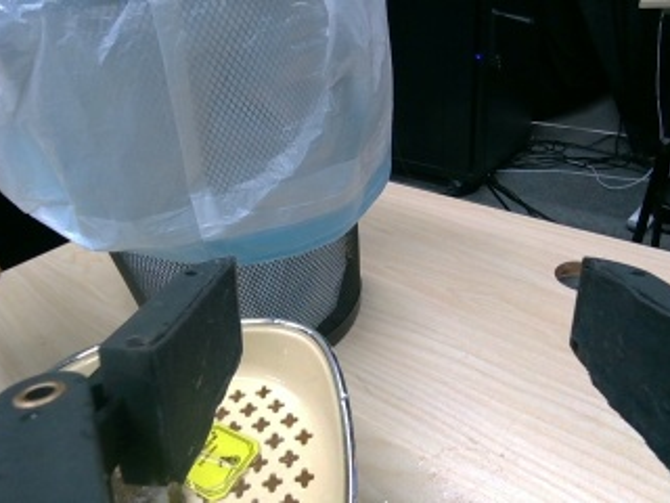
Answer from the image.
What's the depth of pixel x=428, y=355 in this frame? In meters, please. 0.358 m.
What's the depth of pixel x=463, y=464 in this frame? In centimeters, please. 27.8 cm.
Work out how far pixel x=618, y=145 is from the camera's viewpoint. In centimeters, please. 213.6 cm.
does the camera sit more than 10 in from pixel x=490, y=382 Yes.
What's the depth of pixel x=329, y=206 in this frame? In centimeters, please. 28.3 cm.
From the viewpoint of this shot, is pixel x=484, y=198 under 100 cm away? No.
